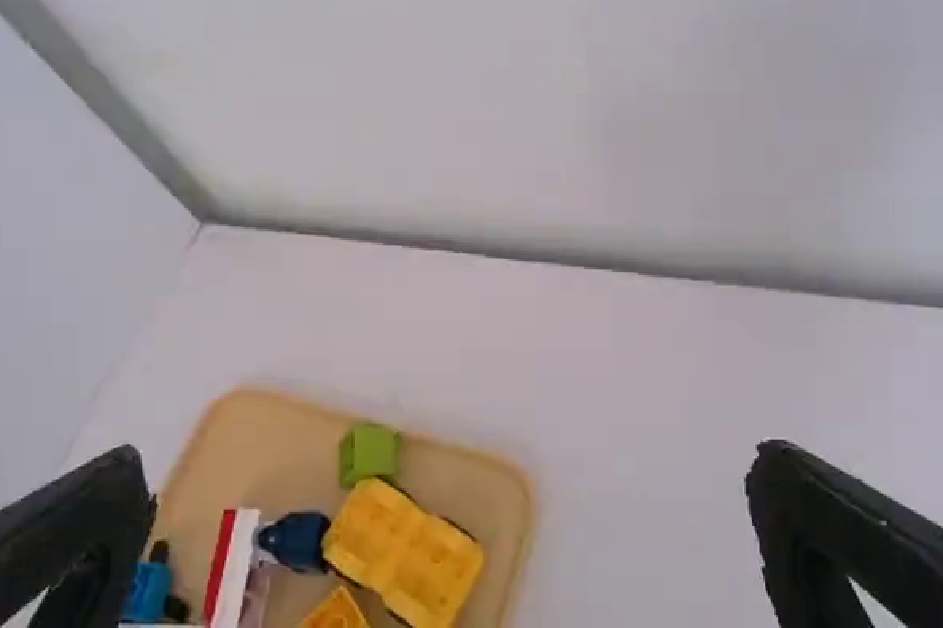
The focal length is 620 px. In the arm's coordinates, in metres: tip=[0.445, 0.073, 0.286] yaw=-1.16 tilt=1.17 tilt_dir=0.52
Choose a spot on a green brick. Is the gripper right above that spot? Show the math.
Green brick: pixel (368, 455)
Spot straight below the gripper: below the picture
Error right in the picture ≈ -0.134 m
Error up in the picture ≈ 0.130 m
Picture right, in the arm's axes = (cos(yaw), sin(yaw)) = (cos(-1.16), sin(-1.16)) = (0.399, -0.917)
Picture up, in the arm's axes = (-sin(yaw), cos(yaw)) = (0.917, 0.399)
Move = error right · picture right + error up · picture up = -0.134 · (0.399, -0.917) + 0.130 · (0.917, 0.399) = (0.066, 0.175) m
New position = tip + move = (0.445, 0.073) + (0.066, 0.175) = (0.511, 0.248) m
Length of the move = √(0.066² + 0.175²) = 0.187 m
Lined up (within 0.02 m)? 0.187 ≥ 0.02, so no
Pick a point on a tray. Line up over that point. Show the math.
Tray: pixel (517, 503)
Spot straight below the gripper: below the picture
Error right in the picture ≈ -0.039 m
Error up in the picture ≈ 0.096 m
Picture right, in the arm's axes = (cos(yaw), sin(yaw)) = (cos(-1.16), sin(-1.16)) = (0.399, -0.917)
Picture up, in the arm's axes = (-sin(yaw), cos(yaw)) = (0.917, 0.399)
Move = error right · picture right + error up · picture up = -0.039 · (0.399, -0.917) + 0.096 · (0.917, 0.399) = (0.072, 0.074) m
New position = tip + move = (0.445, 0.073) + (0.072, 0.074) = (0.517, 0.147) m
Length of the move = √(0.072² + 0.074²) = 0.103 m
Lined up before the move (within 0.02 m)? 0.103 ≥ 0.02, so no
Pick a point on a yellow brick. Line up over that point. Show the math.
Yellow brick: pixel (404, 554)
Spot straight below the gripper: below the picture
Error right in the picture ≈ -0.106 m
Error up in the picture ≈ 0.066 m
Picture right, in the arm's axes = (cos(yaw), sin(yaw)) = (cos(-1.16), sin(-1.16)) = (0.399, -0.917)
Picture up, in the arm's axes = (-sin(yaw), cos(yaw)) = (0.917, 0.399)
Move = error right · picture right + error up · picture up = -0.106 · (0.399, -0.917) + 0.066 · (0.917, 0.399) = (0.018, 0.124) m
New position = tip + move = (0.445, 0.073) + (0.018, 0.124) = (0.463, 0.197) m
Length of the move = √(0.018² + 0.124²) = 0.125 m
Lined up before the move (within 0.02 m)? 0.125 ≥ 0.02, so no
